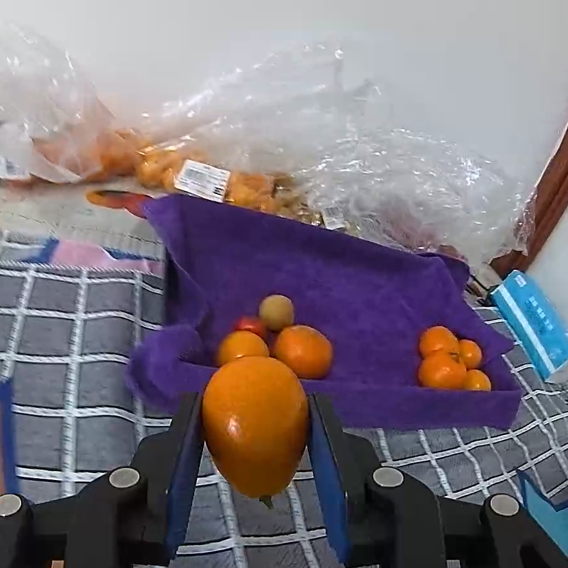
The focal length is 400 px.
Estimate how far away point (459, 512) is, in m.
0.07
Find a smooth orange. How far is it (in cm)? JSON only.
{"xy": [241, 344], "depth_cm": 24.1}
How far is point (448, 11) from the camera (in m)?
0.39
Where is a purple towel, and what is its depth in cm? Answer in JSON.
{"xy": [373, 298], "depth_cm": 39.0}
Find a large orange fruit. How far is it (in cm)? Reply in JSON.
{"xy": [255, 402], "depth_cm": 10.2}
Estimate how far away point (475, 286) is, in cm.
51.0
